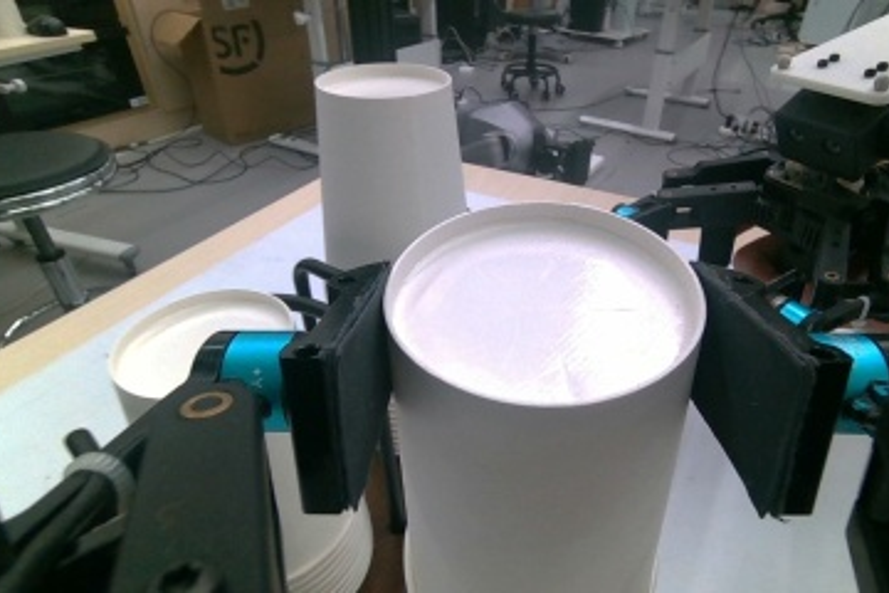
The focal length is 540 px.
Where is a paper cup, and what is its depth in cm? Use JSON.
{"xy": [546, 305], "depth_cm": 9.4}
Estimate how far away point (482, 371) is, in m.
0.082
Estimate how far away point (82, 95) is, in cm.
221.3
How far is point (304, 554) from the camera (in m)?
0.199
